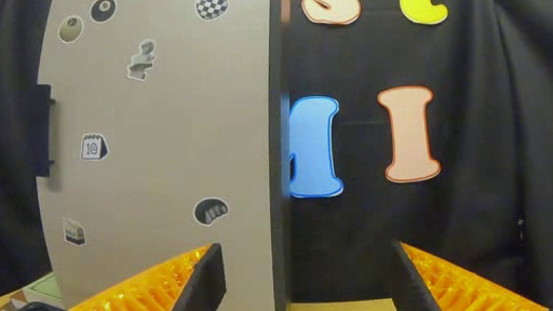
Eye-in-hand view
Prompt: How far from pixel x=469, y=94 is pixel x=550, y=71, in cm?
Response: 27.0 centimetres

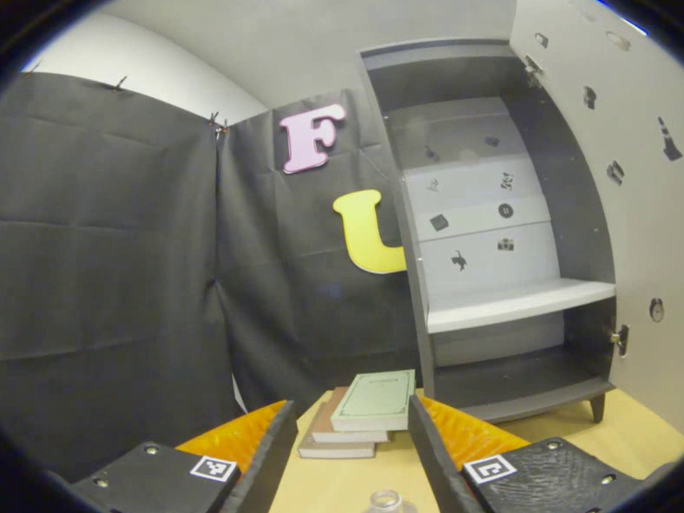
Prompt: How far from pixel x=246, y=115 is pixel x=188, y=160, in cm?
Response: 169.7 centimetres

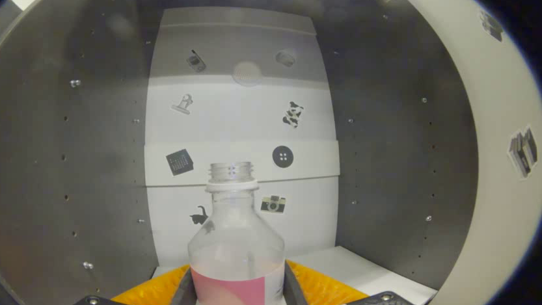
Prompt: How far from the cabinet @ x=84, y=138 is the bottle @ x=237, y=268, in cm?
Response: 16.7 centimetres

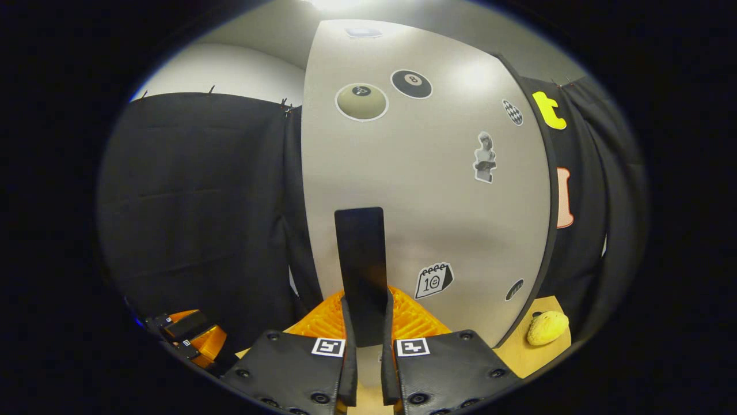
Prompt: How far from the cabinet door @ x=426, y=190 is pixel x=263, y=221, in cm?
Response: 42.7 centimetres

